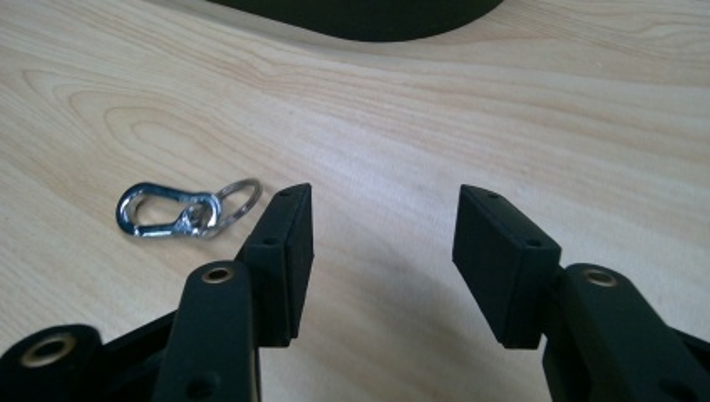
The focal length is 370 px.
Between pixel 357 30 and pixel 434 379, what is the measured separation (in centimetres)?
16.0

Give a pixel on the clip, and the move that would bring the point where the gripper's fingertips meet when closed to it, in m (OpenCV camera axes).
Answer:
(186, 208), offset (-0.074, -0.004, 0.029)

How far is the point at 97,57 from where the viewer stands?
210mm

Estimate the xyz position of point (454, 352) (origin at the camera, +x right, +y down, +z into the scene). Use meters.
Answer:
(0.032, 0.049, 0.116)

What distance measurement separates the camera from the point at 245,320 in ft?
0.19

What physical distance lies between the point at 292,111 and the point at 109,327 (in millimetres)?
114

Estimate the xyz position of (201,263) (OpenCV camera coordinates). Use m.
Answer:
(-0.059, 0.024, 0.141)

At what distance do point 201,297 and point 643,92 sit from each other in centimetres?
18.5

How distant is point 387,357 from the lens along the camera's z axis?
0.12 metres

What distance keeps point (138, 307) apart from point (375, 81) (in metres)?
0.14

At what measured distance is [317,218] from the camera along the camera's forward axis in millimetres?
144

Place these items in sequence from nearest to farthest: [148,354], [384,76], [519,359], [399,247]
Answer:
[148,354] < [519,359] < [399,247] < [384,76]

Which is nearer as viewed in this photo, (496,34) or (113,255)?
(113,255)

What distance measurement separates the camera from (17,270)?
0.15 meters

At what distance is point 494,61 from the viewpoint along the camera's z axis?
17.1cm

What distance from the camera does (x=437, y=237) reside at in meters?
0.13

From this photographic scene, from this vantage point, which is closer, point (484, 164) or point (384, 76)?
point (484, 164)

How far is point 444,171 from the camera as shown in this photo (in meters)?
0.15
